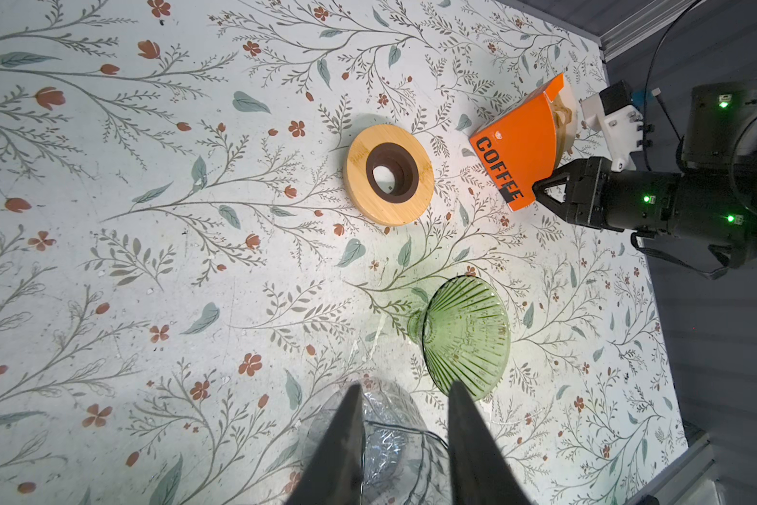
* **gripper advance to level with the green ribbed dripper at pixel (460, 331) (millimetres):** 179
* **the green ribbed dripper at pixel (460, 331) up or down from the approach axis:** down
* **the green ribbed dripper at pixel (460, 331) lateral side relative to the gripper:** right
